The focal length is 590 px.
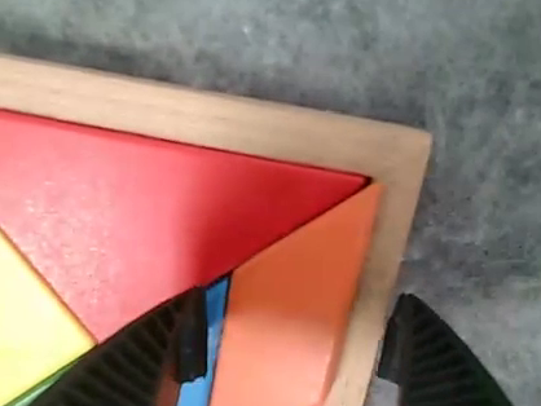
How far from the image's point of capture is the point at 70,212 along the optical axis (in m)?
0.123

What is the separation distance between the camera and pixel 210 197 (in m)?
0.120

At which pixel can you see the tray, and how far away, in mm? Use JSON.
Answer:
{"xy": [139, 101], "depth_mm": 116}

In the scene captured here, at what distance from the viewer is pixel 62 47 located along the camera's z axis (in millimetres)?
123

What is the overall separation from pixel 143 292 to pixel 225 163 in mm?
35

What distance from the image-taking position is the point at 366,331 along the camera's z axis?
128 millimetres

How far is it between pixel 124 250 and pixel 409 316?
6.0 centimetres

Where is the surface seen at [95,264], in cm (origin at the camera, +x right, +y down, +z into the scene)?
(-3.8, 1.3, 12.6)

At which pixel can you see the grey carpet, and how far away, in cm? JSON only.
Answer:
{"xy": [527, 60], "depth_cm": 12.1}

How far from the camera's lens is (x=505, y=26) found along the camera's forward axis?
0.119 metres

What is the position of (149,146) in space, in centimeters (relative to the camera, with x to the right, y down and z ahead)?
(-2.5, -1.1, 11.8)

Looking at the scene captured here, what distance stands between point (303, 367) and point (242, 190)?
0.040m

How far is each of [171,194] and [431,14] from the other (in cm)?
6.3

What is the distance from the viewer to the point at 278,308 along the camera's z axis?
123mm

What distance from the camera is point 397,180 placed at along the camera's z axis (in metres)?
0.119

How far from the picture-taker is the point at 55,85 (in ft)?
0.381

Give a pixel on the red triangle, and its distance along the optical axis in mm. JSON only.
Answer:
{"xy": [114, 216], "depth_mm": 122}
